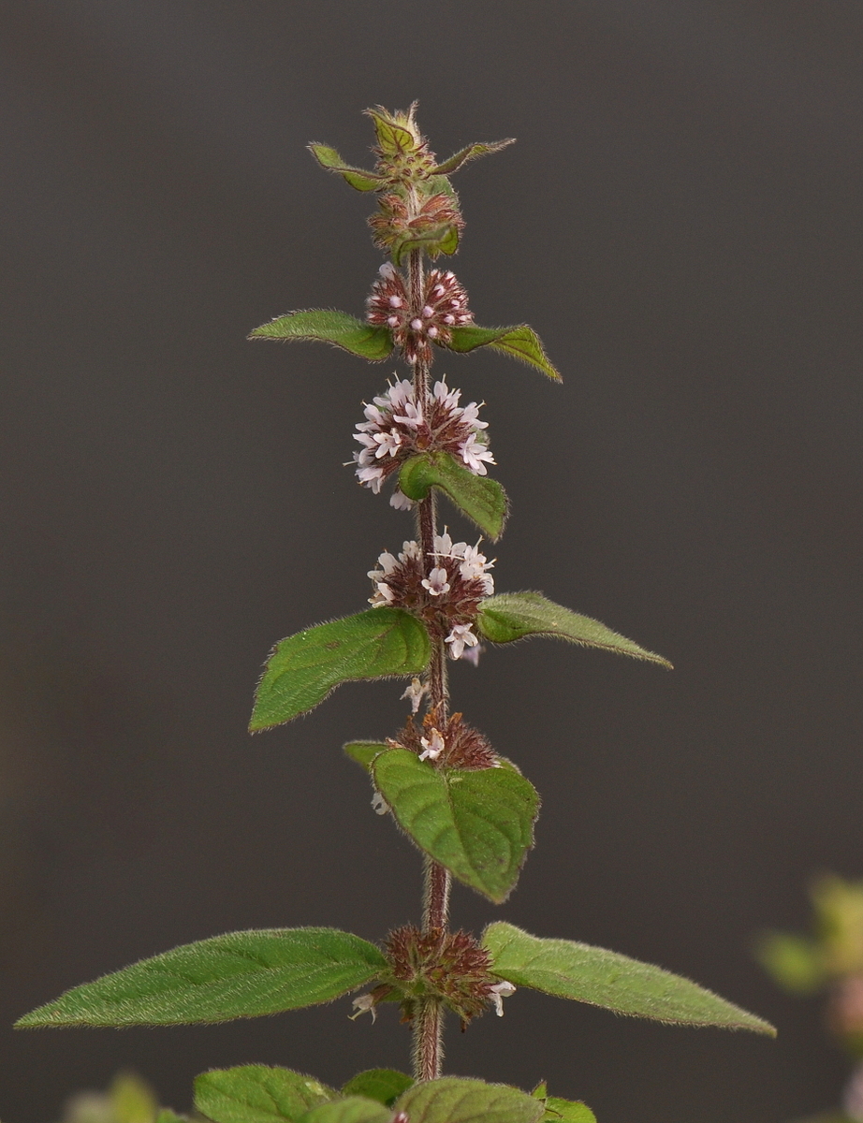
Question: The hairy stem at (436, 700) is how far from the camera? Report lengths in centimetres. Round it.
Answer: Close to 20 cm.

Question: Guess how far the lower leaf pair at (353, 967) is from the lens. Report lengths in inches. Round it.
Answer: The camera is 8 in from the lower leaf pair at (353, 967).

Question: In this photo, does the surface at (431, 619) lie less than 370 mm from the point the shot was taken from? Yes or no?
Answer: Yes

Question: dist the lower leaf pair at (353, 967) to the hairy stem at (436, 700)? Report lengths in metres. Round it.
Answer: I'd say 0.03 m.

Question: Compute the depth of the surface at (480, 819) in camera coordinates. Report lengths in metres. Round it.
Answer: Looks like 0.18 m.

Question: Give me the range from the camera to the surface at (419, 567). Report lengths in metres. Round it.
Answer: I'd estimate 0.20 m.

